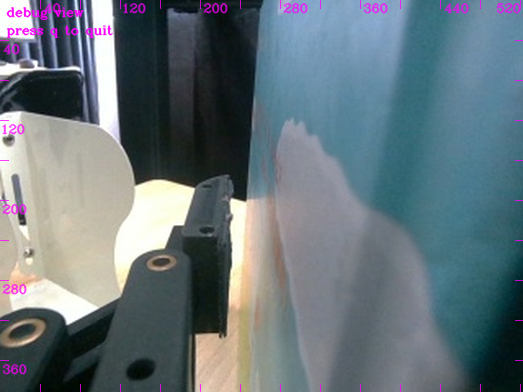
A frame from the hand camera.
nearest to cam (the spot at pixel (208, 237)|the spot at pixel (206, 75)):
the spot at pixel (208, 237)
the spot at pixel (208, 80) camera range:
151 centimetres
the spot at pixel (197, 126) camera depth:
161 centimetres
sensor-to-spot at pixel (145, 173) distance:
156 centimetres
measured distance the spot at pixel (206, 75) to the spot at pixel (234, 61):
16 centimetres
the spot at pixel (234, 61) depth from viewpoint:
142 centimetres
